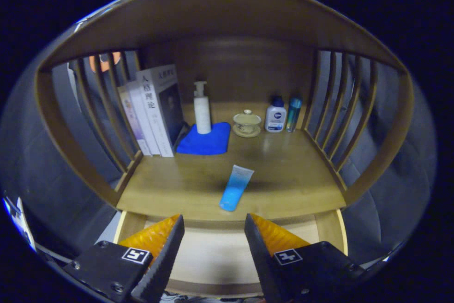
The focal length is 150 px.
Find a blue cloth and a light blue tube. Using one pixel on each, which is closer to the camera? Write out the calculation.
Blue cloth: pixel (209, 143), depth ≈ 39.9 cm
Light blue tube: pixel (242, 173), depth ≈ 30.4 cm
Depths: 30.4 < 39.9
Answer: light blue tube
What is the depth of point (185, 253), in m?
0.28
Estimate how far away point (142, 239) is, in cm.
8.6
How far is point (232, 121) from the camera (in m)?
0.48
